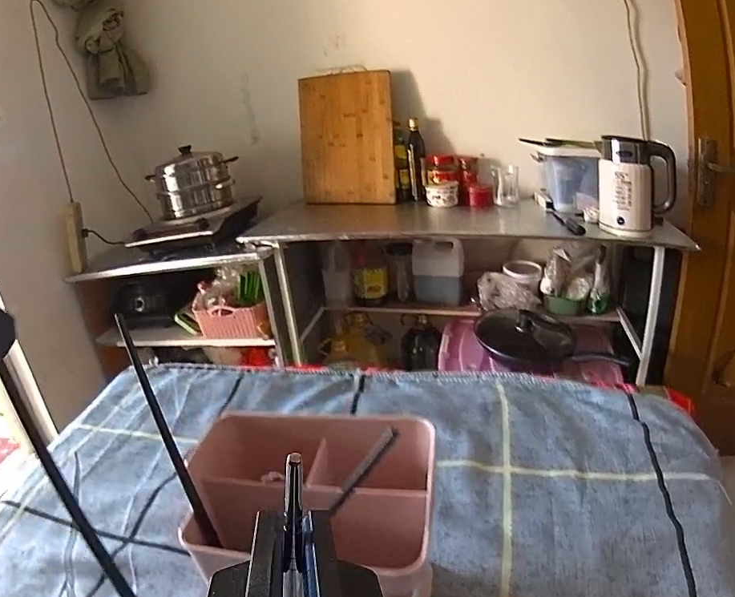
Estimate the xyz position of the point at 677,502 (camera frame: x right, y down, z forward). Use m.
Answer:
(0.301, 0.166, 0.368)

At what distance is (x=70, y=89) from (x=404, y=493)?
1733 mm

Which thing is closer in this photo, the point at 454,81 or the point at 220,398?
the point at 220,398

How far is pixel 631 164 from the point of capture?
1032 mm

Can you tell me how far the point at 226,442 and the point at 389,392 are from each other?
28.9 centimetres

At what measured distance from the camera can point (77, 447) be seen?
20.20 inches

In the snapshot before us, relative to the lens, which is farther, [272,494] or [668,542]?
[668,542]

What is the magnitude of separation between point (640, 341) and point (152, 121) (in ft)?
5.90

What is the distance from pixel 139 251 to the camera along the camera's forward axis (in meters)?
1.45

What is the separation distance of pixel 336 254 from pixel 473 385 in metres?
1.08

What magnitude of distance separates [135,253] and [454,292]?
40.47 inches

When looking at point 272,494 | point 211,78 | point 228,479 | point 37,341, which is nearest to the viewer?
point 272,494

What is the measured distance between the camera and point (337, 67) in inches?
59.89

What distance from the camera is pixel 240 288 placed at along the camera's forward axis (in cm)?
141.4

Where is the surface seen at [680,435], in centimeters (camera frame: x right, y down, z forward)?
(35.4, 12.6, 45.3)

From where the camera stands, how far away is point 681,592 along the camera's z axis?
27.7cm

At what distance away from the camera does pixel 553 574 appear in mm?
316

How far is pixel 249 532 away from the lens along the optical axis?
287mm

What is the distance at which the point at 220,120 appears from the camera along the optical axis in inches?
64.98

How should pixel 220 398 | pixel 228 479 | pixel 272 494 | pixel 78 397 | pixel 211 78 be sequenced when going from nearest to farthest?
pixel 272 494, pixel 228 479, pixel 220 398, pixel 78 397, pixel 211 78

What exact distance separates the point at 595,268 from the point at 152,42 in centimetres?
170.7

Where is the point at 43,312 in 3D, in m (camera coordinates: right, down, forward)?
(-1.011, 0.000, 1.324)

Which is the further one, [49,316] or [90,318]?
[90,318]
